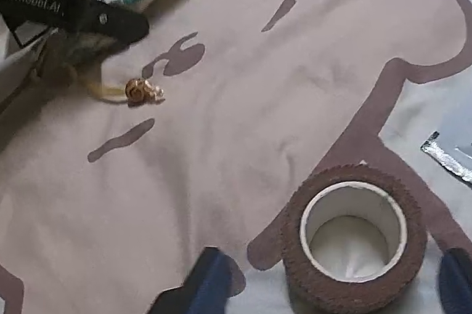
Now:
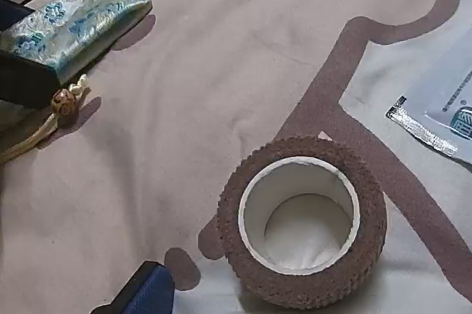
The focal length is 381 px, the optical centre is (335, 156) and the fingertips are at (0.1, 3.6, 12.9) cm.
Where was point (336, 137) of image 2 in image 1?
[378, 166]
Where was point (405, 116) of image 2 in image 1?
[437, 149]
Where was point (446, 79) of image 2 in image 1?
out of view
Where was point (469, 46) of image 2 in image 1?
out of view
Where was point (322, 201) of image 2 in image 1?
[362, 222]
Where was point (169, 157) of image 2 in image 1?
[221, 175]
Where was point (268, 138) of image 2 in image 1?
[315, 163]
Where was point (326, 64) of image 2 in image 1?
[367, 100]
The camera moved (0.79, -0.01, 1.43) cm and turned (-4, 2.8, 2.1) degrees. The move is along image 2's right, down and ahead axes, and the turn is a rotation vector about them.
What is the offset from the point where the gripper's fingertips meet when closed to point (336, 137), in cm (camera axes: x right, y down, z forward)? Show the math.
Match in image 1: (378, 166)
Lens distortion: small
Without the rotation = (378, 166) rotated by (4, -2.8, -2.1) degrees = (359, 138)
Parallax in x = 359 - 336 = 23 px
Pixels from centre = 359 - 335 = 24 px
Depth = (focal length * move right - pixels from centre * move ahead) / parallax = (381 * 0.79 - 24 * 1.43) / 23 = (300.99 - 34.32) / 23 = 266.67 / 23 = 11.6 cm
Right of the camera = (x - centre x) * depth / focal length = (336 - 335) * 11.6 / 381 = 0.0 cm
Down from the camera = (y - centre y) * depth / focal length = (137 - 156) * 11.6 / 381 = -0.6 cm
From the fingertips = (right, down, depth) - fingertips = (0.0, -0.6, 11.6) - (0.1, 3.6, 12.9) = (-0.1, -4.2, -1.3) cm
Between the fingers? no
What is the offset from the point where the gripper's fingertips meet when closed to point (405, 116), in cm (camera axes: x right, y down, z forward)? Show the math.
Match in image 1: (437, 149)
Lens distortion: too large to triangulate
Depth ≈ 12.6 cm
Right of the camera = (x - centre x) * depth / focal length = (405 - 335) * 12.6 / 381 = 2.3 cm
Down from the camera = (y - centre y) * depth / focal length = (116 - 156) * 12.6 / 381 = -1.3 cm
From the fingertips = (right, down, depth) - fingertips = (2.3, -1.3, 12.6) - (0.1, 3.6, 12.9) = (2.2, -4.9, -0.3) cm
Between the fingers? no
